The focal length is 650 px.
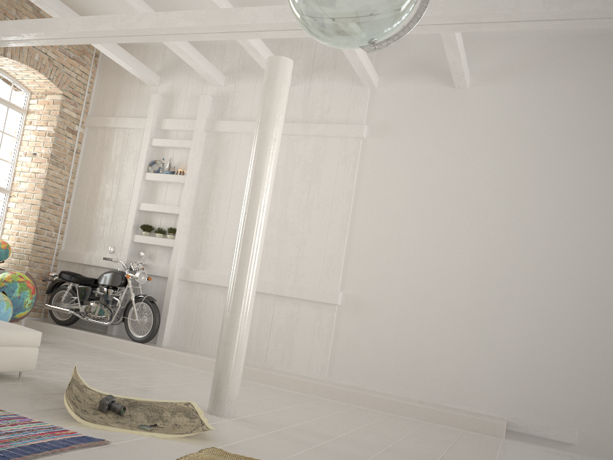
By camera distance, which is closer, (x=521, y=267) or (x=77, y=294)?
(x=521, y=267)

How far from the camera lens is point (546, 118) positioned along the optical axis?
8.27 meters

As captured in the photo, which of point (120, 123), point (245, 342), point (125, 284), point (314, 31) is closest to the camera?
point (314, 31)

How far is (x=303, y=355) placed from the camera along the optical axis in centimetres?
862

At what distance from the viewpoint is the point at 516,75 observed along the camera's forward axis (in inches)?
333

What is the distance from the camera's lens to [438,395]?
318 inches

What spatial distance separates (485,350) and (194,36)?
16.0ft

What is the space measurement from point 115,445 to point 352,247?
5.42 m

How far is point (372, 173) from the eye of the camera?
879cm

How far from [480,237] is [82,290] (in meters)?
5.50

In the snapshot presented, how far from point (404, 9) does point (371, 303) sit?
20.9 ft

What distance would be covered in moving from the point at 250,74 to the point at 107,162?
2.69 metres

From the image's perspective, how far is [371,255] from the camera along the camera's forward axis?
860 cm

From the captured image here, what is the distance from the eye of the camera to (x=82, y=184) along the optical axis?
401 inches

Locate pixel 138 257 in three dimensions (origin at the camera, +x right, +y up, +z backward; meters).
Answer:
(-2.53, -0.41, -9.64)

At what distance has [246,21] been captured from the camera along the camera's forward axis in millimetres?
6041

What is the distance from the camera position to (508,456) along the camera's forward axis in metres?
6.34

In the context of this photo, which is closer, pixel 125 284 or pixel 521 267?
pixel 521 267

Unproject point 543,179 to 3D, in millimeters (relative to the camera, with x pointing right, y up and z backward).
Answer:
(2747, 593, -8163)

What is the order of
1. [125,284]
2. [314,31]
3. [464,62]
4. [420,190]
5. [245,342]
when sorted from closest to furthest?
[314,31]
[245,342]
[464,62]
[420,190]
[125,284]

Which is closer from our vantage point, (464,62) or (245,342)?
(245,342)

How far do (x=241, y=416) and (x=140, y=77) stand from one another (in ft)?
20.0

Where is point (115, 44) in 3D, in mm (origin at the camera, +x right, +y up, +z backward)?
(-2676, 2617, -8901)
